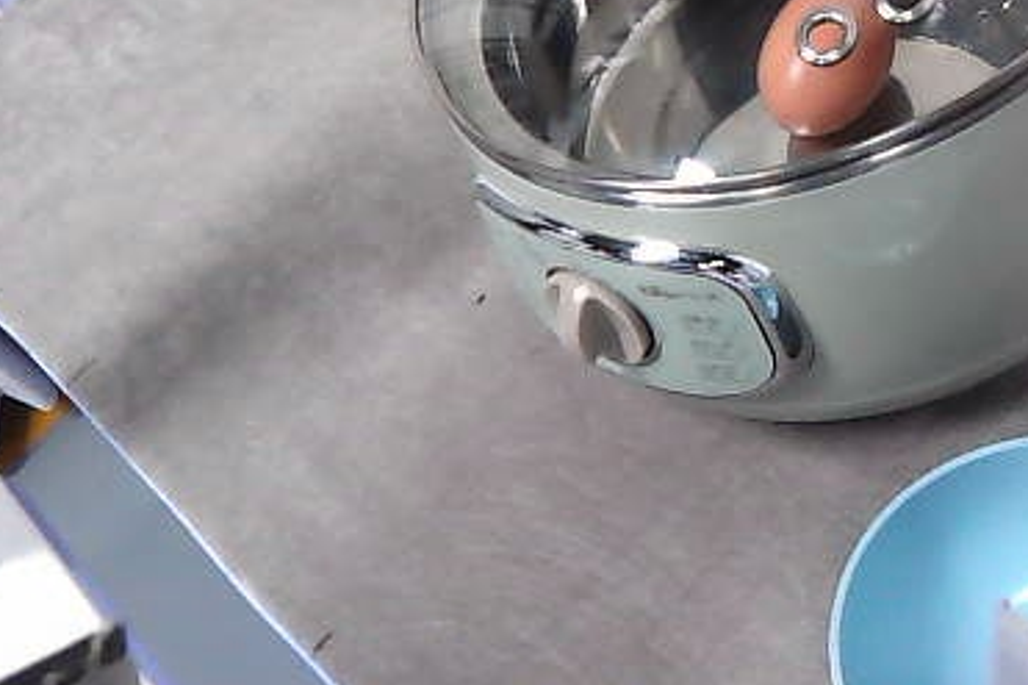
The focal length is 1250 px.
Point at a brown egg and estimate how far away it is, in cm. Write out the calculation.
Pixel: (829, 45)
Edge pixels: (780, 9), (872, 101)
Apparent size = √((872 − 780)² + (101 − 9)²) = 130 px
Actual size ≈ 4.4 cm
Depth = focal length × actual size / apparent size = 1250 × 4.4 / 130 = 42.3 cm
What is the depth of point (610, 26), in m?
0.47
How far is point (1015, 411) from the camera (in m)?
0.42
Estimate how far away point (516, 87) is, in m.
0.42
